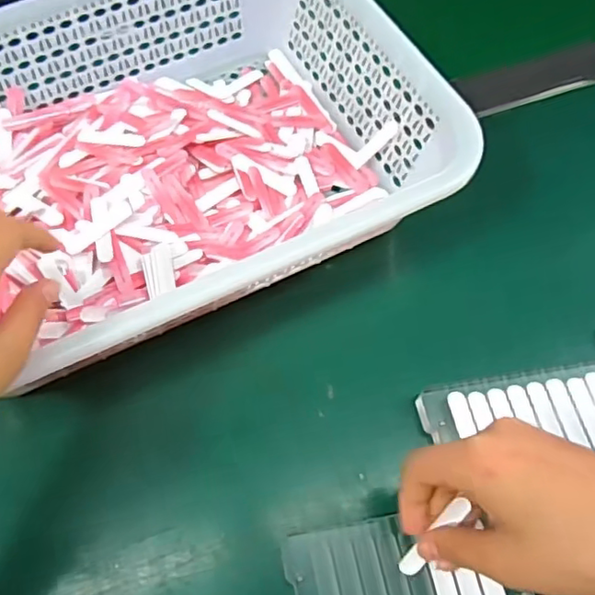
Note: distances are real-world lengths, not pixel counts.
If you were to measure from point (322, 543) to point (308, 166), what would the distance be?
0.257 m

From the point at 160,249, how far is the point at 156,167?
0.070 m

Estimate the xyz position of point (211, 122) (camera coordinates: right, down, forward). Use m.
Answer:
(-0.068, -0.130, 0.439)

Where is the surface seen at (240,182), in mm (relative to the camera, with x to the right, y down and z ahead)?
(-44, -81, 415)

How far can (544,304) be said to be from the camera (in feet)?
1.372

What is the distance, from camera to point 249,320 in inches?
15.16

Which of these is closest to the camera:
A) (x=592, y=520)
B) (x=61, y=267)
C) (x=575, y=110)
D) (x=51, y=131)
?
(x=592, y=520)

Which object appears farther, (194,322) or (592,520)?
(194,322)

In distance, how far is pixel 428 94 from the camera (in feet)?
1.249

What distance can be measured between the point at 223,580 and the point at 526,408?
200 millimetres

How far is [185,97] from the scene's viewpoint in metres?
0.456

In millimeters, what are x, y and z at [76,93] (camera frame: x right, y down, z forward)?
(-174, -158, 443)

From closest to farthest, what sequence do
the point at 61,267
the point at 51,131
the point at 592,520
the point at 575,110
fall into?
1. the point at 592,520
2. the point at 61,267
3. the point at 51,131
4. the point at 575,110

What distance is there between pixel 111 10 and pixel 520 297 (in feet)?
1.164

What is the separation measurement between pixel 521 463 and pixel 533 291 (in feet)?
0.660

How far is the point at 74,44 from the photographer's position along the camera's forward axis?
1.374 ft

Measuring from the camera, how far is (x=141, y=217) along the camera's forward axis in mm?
383

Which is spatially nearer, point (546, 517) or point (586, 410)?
point (546, 517)

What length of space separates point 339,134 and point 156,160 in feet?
0.454

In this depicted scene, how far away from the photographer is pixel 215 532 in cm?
31.8

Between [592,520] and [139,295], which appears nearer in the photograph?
[592,520]

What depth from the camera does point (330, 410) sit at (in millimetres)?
374

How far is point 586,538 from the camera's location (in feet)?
0.760
